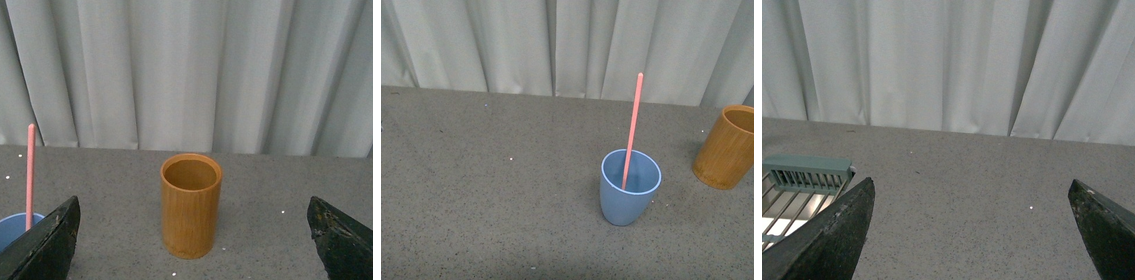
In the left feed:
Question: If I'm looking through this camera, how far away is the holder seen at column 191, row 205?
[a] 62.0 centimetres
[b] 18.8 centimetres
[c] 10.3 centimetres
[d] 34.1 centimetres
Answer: [d]

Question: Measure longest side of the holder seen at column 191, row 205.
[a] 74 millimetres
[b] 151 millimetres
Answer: [b]

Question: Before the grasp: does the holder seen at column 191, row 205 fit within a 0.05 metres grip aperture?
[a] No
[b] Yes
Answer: [a]

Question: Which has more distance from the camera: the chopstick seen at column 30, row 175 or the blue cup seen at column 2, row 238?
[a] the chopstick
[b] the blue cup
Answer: [b]

